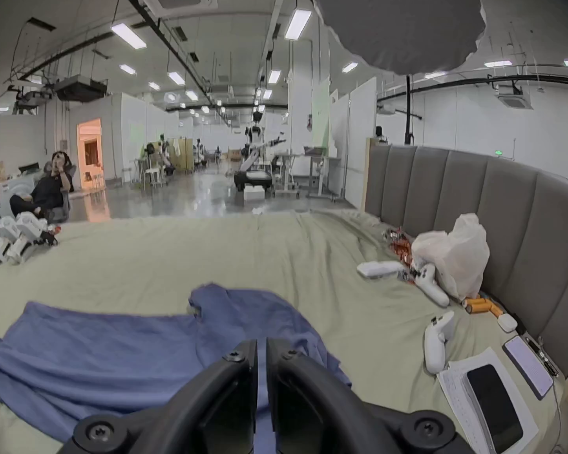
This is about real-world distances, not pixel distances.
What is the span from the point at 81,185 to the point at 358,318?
7.924 meters

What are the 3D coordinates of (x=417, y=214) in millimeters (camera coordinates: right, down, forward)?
(487, -51, 727)

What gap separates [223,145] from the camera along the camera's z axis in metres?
6.514

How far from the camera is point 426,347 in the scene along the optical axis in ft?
0.961

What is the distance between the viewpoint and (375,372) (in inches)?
10.52

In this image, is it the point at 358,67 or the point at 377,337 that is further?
the point at 358,67

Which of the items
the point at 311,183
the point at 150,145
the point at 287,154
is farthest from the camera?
the point at 150,145

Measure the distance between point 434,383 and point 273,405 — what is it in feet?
1.062

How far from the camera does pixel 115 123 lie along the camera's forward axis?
4.887 m

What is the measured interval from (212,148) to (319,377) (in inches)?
285.01

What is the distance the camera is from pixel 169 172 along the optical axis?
5860 millimetres

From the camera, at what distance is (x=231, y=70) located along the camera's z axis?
6038 mm

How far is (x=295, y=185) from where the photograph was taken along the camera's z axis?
455.1 cm

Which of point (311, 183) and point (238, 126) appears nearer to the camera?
point (311, 183)

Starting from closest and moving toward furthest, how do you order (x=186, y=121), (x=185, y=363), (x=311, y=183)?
(x=185, y=363)
(x=311, y=183)
(x=186, y=121)

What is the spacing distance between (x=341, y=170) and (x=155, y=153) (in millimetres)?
4956

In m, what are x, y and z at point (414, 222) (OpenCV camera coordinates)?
(0.484, -0.024, 0.742)

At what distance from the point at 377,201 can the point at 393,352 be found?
2.636ft

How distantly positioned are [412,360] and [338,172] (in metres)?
3.767

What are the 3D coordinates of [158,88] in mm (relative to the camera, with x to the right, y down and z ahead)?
(-3943, -4616, 5630)

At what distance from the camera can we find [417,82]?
216.38 inches

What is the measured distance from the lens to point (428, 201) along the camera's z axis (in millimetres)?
666

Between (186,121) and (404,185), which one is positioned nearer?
(404,185)
